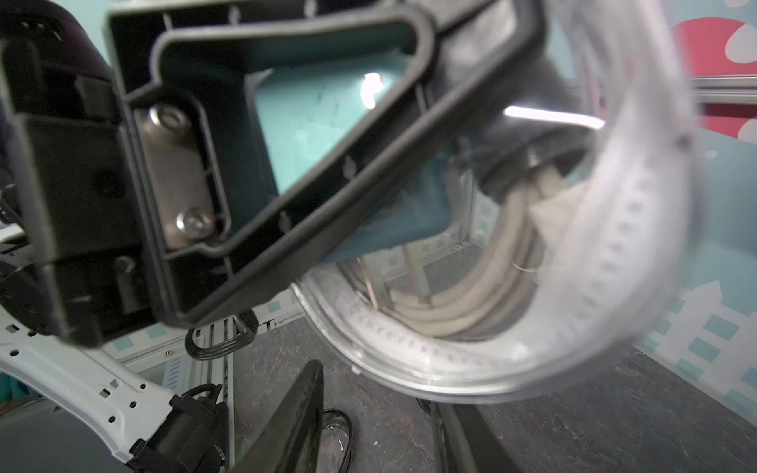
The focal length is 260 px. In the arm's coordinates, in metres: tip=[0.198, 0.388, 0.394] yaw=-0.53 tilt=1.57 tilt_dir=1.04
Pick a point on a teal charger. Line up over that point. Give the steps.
Teal charger: pixel (311, 122)
Where the gripper would land: (373, 380)
Gap right in the picture ≈ -0.007 m
Gap up in the picture ≈ -0.005 m, ignoring height (the point only appears above the landing spot because of the viewpoint)
Picture right, in the arm's axes = (cos(yaw), sin(yaw)) = (cos(-0.53), sin(-0.53)) = (0.863, -0.506)
Picture up, in the arm's axes = (-sin(yaw), cos(yaw)) = (0.506, 0.863)
Move = gap right × picture right + gap up × picture up = -0.007 × (0.863, -0.506) + (-0.005) × (0.506, 0.863) = (-0.009, -0.001) m
New position = tip + move = (0.198, 0.388) + (-0.009, -0.001) = (0.189, 0.387) m
Length of the move = √((-0.009)² + (-0.001)²) = 0.009 m
Already lined up (within 0.02 m)? 0.009 < 0.02, so yes
